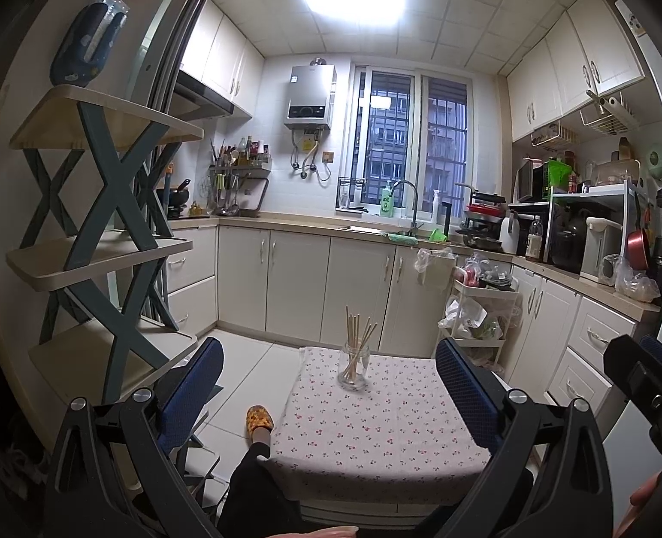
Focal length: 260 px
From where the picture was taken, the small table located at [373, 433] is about 0.525 m away.
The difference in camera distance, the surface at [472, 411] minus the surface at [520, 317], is -1.102 m.
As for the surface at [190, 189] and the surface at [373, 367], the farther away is the surface at [190, 189].
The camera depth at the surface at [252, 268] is 1.648 m.
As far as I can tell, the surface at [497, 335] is 1.185 m from the camera.
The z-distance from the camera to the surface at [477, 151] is 1.777 m.
